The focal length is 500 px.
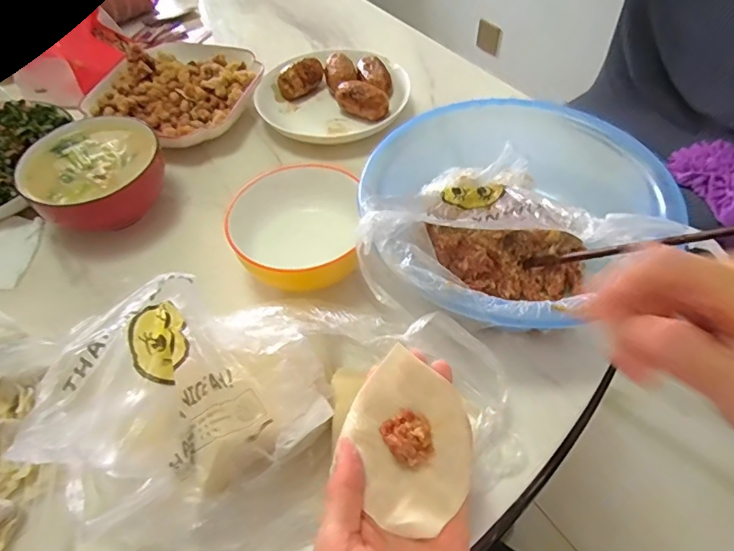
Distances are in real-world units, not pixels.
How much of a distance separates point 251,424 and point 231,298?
0.567 feet

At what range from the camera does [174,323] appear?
0.313 metres

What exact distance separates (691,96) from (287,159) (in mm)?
907

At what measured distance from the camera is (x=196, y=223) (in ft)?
1.659

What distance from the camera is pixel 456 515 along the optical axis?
261mm

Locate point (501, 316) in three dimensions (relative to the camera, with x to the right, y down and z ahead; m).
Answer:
(0.089, 0.027, 0.332)

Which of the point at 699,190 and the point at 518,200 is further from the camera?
the point at 699,190

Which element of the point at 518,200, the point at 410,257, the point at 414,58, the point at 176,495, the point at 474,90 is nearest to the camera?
the point at 176,495

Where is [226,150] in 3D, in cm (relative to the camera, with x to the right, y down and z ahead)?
(-16.1, -14.3, 57.6)

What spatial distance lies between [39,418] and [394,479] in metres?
0.186

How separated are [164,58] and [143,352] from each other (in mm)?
455

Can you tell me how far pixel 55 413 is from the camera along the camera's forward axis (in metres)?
0.259

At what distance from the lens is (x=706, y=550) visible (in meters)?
1.001

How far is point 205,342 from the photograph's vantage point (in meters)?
0.299

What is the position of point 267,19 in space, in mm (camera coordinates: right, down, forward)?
(-148, -383, 752)

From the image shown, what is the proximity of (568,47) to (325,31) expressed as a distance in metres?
1.218

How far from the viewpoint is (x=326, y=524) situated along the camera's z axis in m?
0.248

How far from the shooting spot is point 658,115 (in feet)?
3.615

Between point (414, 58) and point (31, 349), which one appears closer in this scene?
point (31, 349)

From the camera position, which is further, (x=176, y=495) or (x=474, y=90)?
(x=474, y=90)

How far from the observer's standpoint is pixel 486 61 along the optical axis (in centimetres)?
168.7

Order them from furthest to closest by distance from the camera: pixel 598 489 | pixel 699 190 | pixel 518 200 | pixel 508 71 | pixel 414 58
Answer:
pixel 508 71 → pixel 598 489 → pixel 699 190 → pixel 414 58 → pixel 518 200

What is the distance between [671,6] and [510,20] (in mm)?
757
